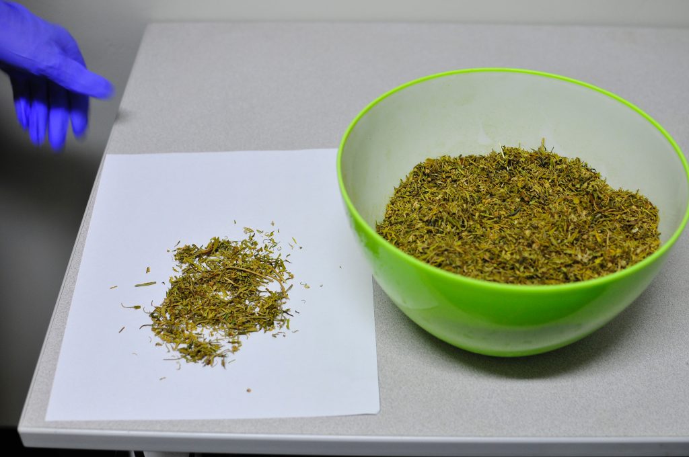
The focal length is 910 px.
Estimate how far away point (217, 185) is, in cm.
73.4
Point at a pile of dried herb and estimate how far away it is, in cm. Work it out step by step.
Pixel: (519, 219)
Edge pixels: (386, 208), (657, 229)
Span in the image = √((657 - 386)² + (229 - 208)²) = 272 px
Real span ≈ 18.3 cm
Distance = focal length × real span / span in the image = 910 × 18.3 / 272 = 61.2 cm
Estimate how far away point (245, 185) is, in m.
0.734
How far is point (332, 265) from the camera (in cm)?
67.2
